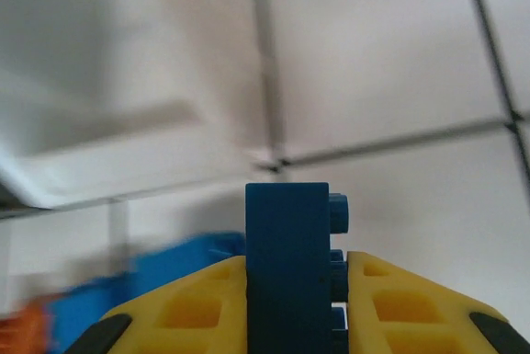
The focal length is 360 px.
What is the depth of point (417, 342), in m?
0.052
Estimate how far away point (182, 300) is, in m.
0.067
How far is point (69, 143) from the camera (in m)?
0.183
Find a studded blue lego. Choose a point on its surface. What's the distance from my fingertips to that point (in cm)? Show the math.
Where the fingertips would meet: pixel (296, 275), depth ~ 9.3 cm
Studded blue lego: pixel (291, 218), depth ~ 8.1 cm
Forward = object depth - fingertip depth = 8.1 - 9.3 = -1.2 cm
Right of the fingertips ~ -0.1 cm
Down from the fingertips ~ -1.7 cm
Straight-line distance = sqrt(forward**2 + right**2 + down**2) = sqrt((-1.2)**2 + (-0.1)**2 + (-1.7)**2) = 2.1 cm
